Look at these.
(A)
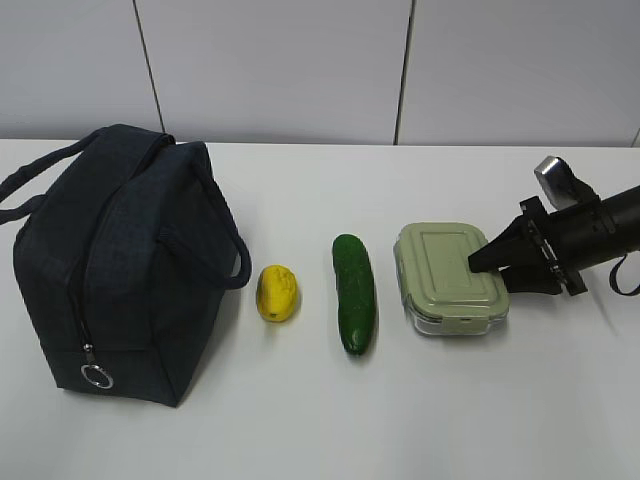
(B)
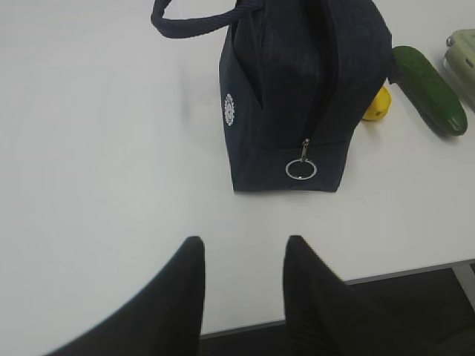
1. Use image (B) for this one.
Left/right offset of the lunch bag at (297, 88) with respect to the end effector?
Best guess: 4.6 cm right.
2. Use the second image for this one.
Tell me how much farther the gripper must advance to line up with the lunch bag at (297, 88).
20.5 cm or so.
